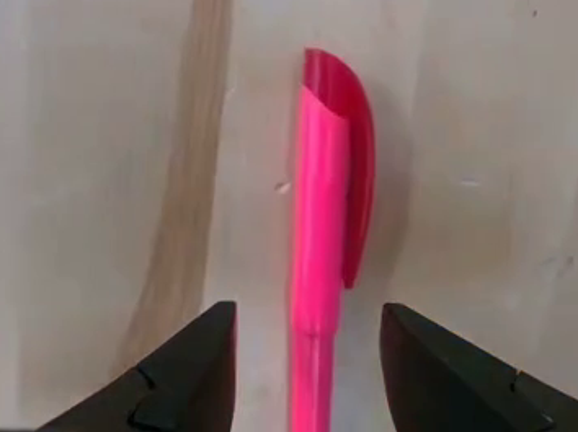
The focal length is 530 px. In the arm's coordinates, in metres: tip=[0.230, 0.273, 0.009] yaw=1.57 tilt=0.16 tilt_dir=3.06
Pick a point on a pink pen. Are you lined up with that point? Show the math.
Pink pen: at (325, 219)
Going straight down, the gripper lands at: (313, 310)
Offset right in the image ~ 0.003 m
Offset up in the image ~ 0.021 m
Image right, in the arm's axes = (cos(yaw), sin(yaw)) = (cos(1.57), sin(1.57)) = (0.001, 1.000)
Image up, in the arm's axes = (-sin(yaw), cos(yaw)) = (-1.000, 0.001)
Move = offset right * image right + offset up * image up = 0.003 * (0.001, 1.000) + 0.021 * (-1.000, 0.001) = (-0.021, 0.003) m
Goal = tip + move = (0.230, 0.273) + (-0.021, 0.003) = (0.209, 0.276) m
Length of the move = sqrt((-0.021)**2 + 0.003**2) = 0.021 m
Lined up (within 0.02 m)? 0.021 >= 0.02, so no
